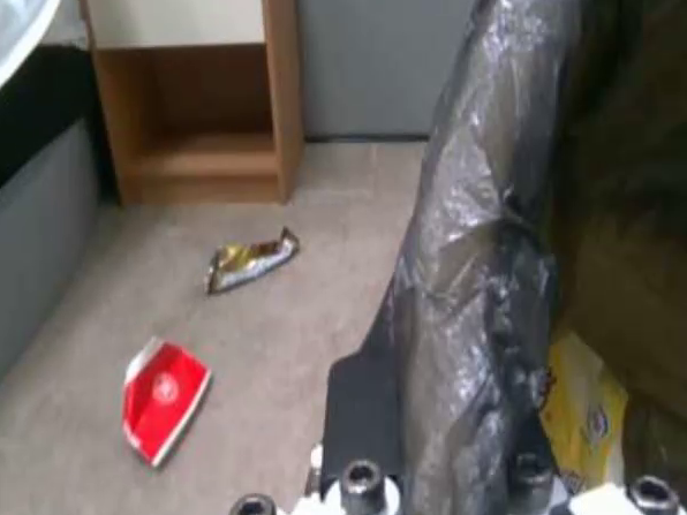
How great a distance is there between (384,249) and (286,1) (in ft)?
1.679

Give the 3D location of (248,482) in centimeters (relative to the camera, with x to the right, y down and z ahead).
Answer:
(-12.1, 21.8, 71.3)

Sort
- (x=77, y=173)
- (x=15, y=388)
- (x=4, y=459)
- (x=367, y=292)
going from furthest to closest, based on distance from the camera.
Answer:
(x=77, y=173) → (x=367, y=292) → (x=15, y=388) → (x=4, y=459)

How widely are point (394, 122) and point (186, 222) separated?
59.8 centimetres

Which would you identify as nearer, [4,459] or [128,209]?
[4,459]

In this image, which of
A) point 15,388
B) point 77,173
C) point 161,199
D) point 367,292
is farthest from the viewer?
point 161,199

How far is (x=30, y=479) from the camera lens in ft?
2.381

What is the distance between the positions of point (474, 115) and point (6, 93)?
1024mm

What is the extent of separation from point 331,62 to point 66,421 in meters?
0.953

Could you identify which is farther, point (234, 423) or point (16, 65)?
point (16, 65)

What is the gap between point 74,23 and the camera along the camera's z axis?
3.761ft

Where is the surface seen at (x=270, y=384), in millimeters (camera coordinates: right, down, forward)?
(-110, 146, 852)

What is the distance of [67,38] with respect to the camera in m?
1.119

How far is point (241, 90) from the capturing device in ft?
5.033

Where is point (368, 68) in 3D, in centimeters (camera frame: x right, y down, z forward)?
(6.7, -36.3, 148.9)

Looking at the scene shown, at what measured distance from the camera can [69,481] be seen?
73.0 centimetres

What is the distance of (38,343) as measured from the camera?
3.132 ft

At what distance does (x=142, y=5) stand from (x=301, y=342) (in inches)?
24.79

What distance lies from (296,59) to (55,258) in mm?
674

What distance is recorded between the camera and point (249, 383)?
855mm

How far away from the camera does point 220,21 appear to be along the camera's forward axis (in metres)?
1.159

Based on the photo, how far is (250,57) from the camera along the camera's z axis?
4.966 ft

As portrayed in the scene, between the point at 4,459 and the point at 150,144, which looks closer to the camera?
the point at 4,459
